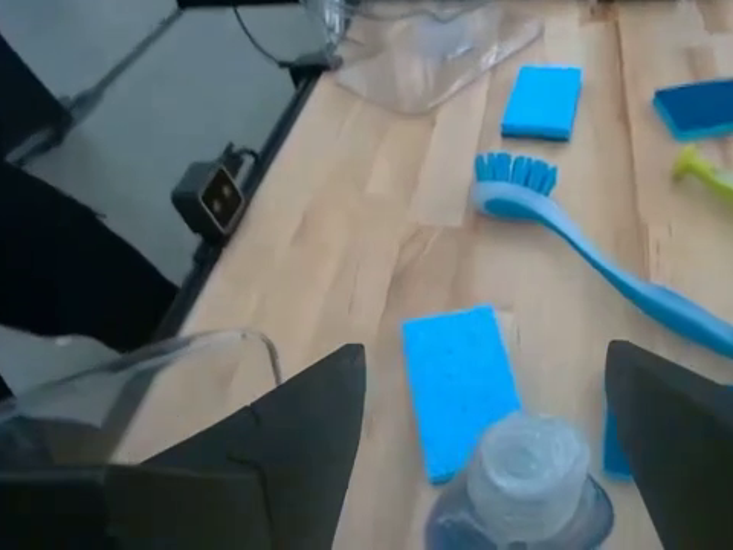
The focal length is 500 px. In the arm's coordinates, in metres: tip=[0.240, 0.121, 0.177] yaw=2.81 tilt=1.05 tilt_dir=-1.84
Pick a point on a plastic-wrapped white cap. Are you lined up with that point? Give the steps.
Plastic-wrapped white cap: pixel (529, 466)
Going straight down, the gripper lands at: (493, 417)
Error right in the image ≈ 0.008 m
Error up in the image ≈ -0.013 m
Image right, in the arm's axes = (cos(yaw), sin(yaw)) = (cos(2.81), sin(2.81)) = (-0.946, 0.326)
Image up, in the arm's axes = (-sin(yaw), cos(yaw)) = (-0.326, -0.946)
Move = error right * image right + error up * image up = 0.008 * (-0.946, 0.326) + (-0.013) * (-0.326, -0.946) = (-0.003, 0.015) m
New position = tip + move = (0.240, 0.121) + (-0.003, 0.015) = (0.237, 0.136) m
Distance to move = sqrt((-0.003)^2 + 0.015^2) = 0.015 m
Lined up (within 0.02 m)? 0.015 < 0.02, so yes
